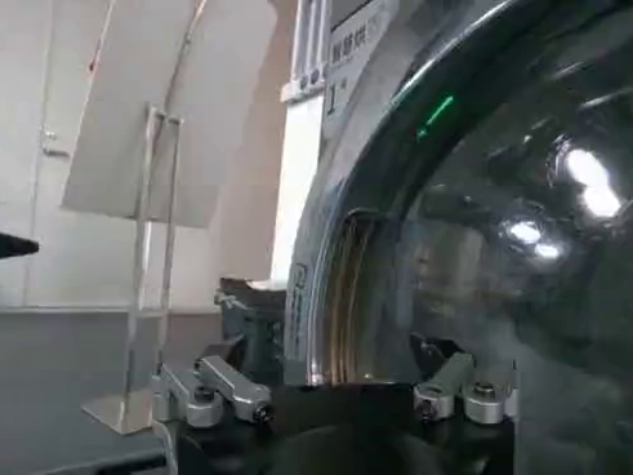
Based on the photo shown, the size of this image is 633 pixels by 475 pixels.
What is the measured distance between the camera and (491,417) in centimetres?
15.7

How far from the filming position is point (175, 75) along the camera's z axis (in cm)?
164.0

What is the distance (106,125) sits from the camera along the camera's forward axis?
59.35 inches

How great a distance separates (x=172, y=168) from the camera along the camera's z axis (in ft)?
5.880

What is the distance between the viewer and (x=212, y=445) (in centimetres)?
13.8

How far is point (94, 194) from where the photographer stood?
157.7cm

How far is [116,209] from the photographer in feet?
5.498

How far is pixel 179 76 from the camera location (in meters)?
1.650
